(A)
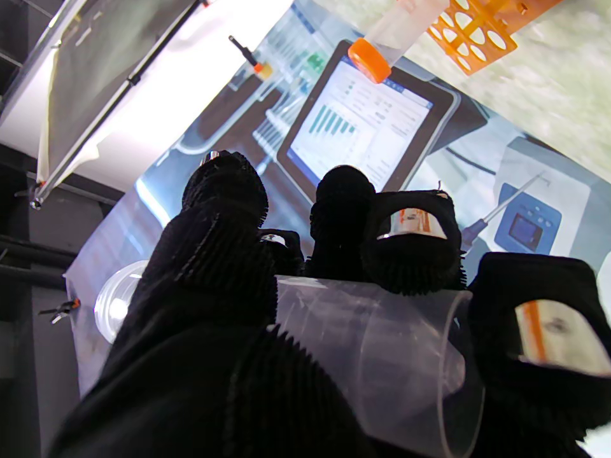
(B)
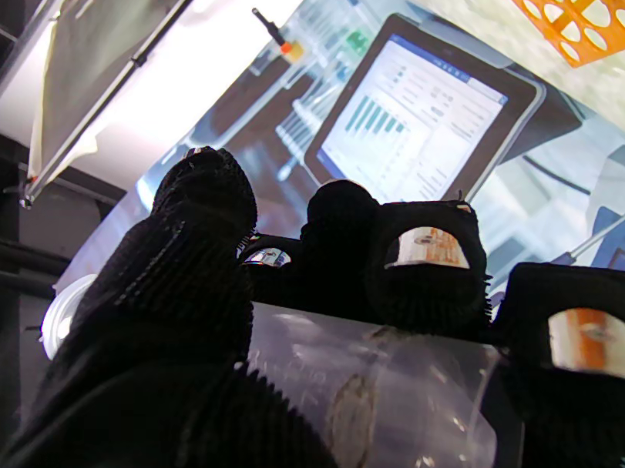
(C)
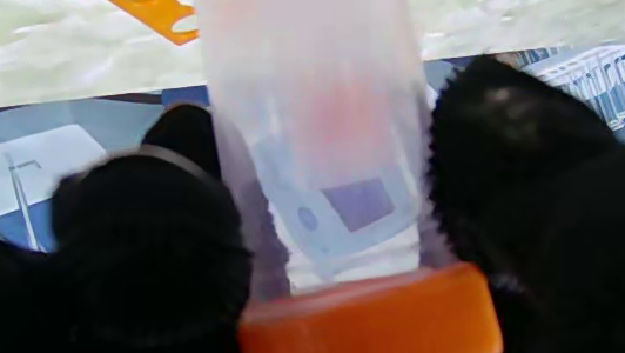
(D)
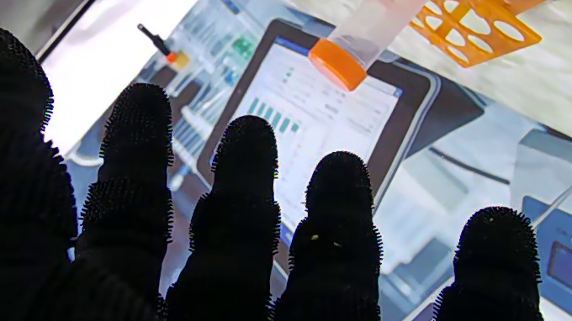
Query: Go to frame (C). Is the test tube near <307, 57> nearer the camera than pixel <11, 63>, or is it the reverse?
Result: the test tube near <307, 57>
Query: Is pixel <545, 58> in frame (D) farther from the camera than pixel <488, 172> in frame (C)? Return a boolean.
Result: true
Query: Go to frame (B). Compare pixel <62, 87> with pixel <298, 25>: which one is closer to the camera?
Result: pixel <298, 25>
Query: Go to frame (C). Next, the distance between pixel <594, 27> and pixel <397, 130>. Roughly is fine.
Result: approx. 711 millimeters
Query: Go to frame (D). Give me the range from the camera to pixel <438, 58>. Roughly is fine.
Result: approx. 560 millimeters
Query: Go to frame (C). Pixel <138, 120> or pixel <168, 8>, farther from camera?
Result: pixel <138, 120>
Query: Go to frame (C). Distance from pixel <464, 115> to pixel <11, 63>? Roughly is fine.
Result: approx. 332 millimeters
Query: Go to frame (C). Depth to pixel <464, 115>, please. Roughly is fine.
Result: approx. 88 millimeters
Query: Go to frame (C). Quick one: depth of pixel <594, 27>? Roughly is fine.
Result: approx. 729 millimeters
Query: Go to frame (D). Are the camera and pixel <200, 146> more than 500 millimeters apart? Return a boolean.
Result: true
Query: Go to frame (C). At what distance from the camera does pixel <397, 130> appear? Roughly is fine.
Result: approx. 98 millimeters
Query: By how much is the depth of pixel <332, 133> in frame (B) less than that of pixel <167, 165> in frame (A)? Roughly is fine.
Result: 240 millimeters
